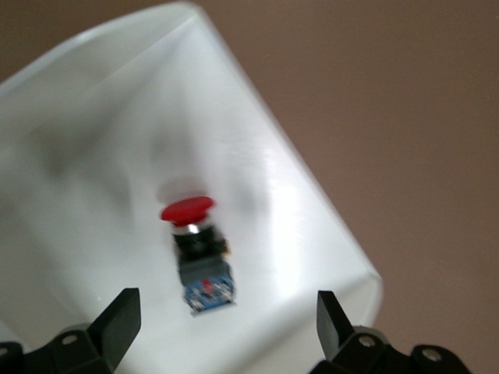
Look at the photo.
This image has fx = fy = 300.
the red button at pixel (185,212) offset left or right: 40 mm to the left
end effector to the red button at pixel (185,212) axial: 80 mm
